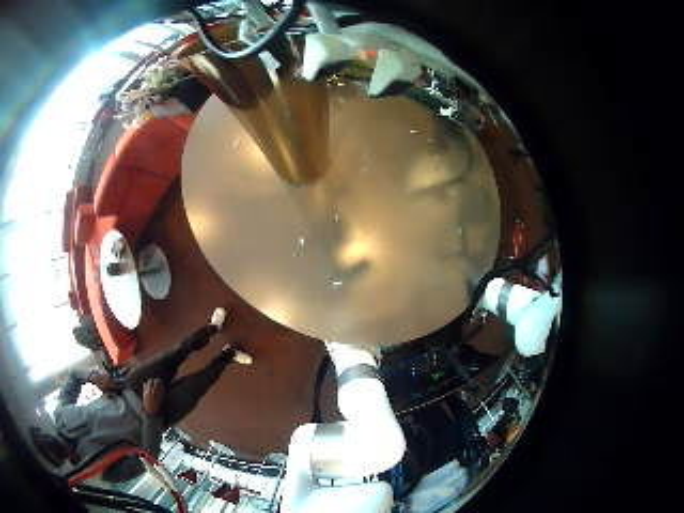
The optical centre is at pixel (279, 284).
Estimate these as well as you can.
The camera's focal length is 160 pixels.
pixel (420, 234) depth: 24.2 centimetres
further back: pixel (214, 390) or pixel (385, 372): pixel (214, 390)
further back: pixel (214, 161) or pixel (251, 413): pixel (251, 413)
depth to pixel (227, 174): 31.1 centimetres
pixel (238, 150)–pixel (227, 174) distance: 6.3 centimetres
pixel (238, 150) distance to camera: 29.2 centimetres
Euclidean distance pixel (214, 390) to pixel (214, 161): 214.6 centimetres
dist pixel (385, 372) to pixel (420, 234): 41.4 centimetres
